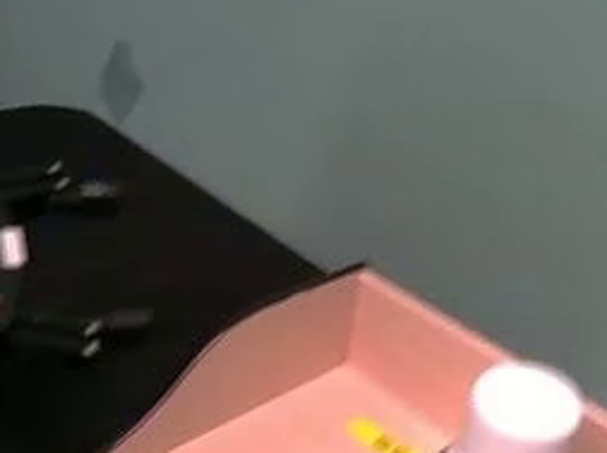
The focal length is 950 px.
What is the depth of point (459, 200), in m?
0.61
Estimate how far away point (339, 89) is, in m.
0.65
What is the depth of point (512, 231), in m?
0.59
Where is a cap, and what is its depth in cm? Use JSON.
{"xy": [524, 406], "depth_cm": 28.8}
